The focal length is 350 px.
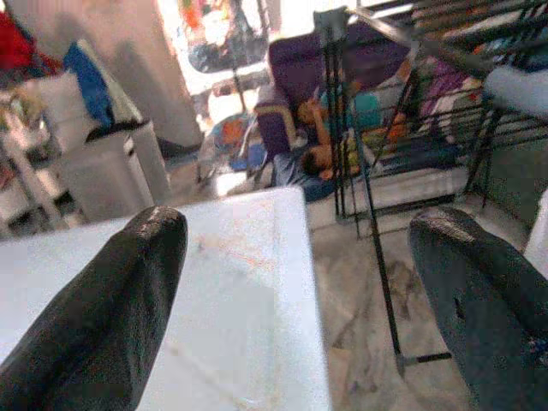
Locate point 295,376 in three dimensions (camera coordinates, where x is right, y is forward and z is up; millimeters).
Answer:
(11, 238, -117)

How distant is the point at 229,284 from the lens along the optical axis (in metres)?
0.333

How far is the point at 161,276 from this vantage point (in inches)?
3.24

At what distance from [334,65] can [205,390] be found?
92.2 centimetres

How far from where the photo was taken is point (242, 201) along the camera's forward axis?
1.541 ft

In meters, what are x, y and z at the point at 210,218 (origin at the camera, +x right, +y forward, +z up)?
(-0.088, 0.449, -0.018)

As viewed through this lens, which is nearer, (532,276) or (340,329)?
(532,276)

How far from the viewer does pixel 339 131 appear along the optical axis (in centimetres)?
116.8

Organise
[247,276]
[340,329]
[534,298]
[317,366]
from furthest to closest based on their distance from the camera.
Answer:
[340,329] > [247,276] > [317,366] > [534,298]

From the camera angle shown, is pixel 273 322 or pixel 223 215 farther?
pixel 223 215

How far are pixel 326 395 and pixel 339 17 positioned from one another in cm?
85.5

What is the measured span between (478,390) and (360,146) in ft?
2.792

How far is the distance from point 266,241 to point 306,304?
10.4cm

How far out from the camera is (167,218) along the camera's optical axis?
8.8 cm

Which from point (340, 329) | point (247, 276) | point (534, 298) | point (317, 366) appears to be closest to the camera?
point (534, 298)

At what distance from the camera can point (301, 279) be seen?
1.053ft

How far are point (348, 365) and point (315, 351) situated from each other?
33.08 inches

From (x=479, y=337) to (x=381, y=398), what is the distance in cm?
96.9

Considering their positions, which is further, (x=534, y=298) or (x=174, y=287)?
(x=174, y=287)

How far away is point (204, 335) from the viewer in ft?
0.934

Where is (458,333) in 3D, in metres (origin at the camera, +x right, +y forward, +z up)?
(0.041, 0.080, -0.029)

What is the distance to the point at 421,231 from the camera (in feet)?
0.312

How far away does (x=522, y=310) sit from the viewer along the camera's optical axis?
0.198ft
